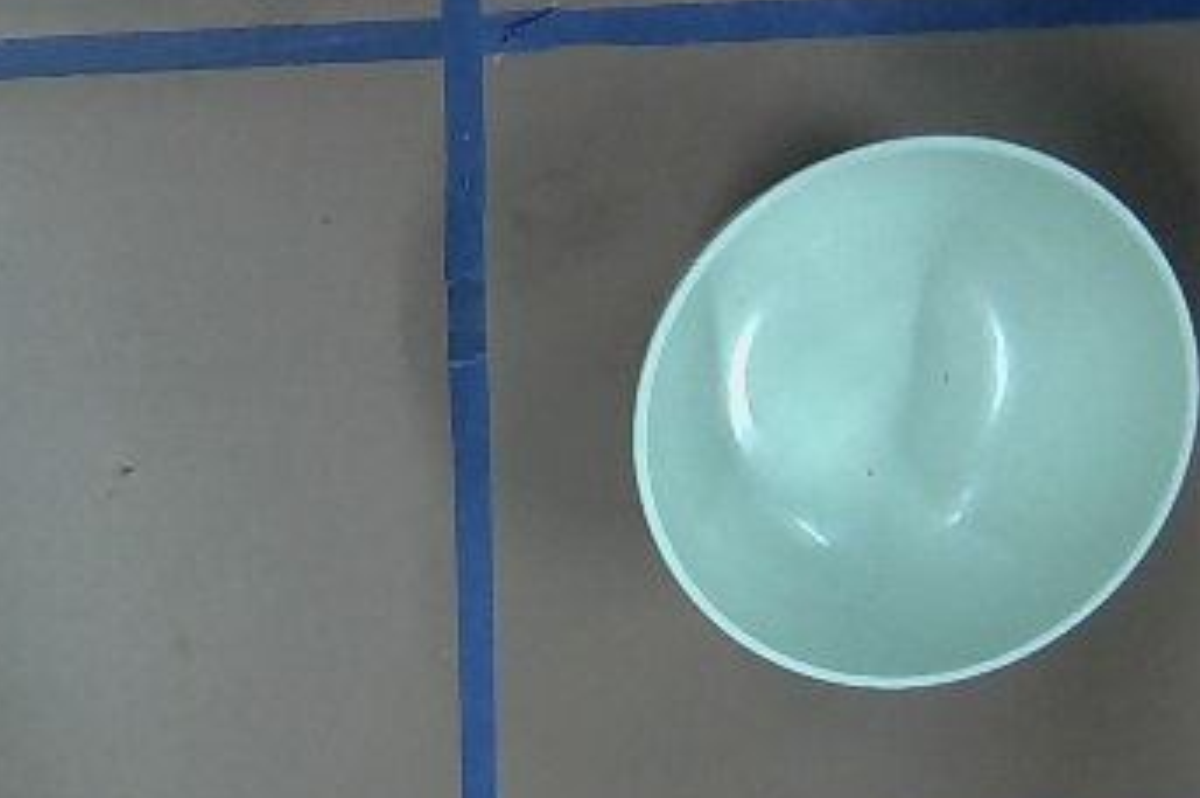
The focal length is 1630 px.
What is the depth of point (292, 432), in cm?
43.7
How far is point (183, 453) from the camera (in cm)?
43.8
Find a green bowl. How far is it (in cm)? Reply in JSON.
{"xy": [918, 386], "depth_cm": 43.5}
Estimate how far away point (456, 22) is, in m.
0.410
